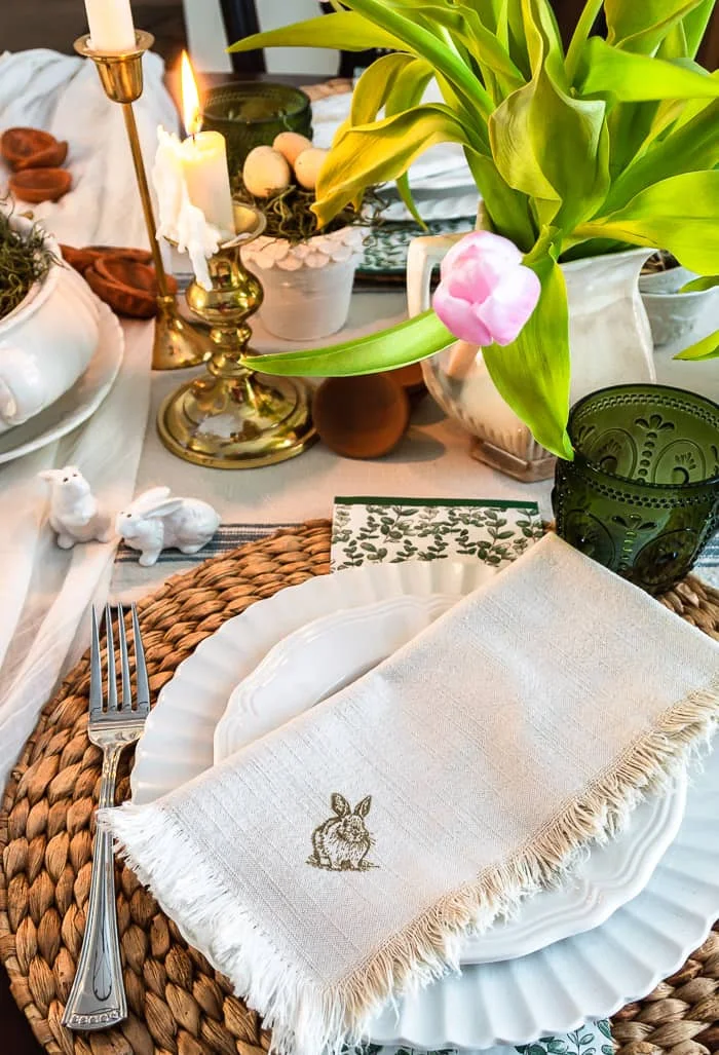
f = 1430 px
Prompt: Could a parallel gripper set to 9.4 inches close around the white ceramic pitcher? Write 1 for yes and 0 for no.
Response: 1

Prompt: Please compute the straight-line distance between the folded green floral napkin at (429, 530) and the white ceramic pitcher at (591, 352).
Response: 5.2 inches

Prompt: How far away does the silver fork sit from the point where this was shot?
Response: 24.2 inches

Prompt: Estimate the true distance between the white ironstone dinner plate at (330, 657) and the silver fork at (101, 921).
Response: 6.3 inches

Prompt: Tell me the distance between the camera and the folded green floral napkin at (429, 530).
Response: 31.8 inches

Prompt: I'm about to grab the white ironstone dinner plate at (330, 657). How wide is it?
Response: 9.2 inches

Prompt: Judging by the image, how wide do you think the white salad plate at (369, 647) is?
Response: 7.8 inches

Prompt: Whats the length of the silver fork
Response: 7.2 inches

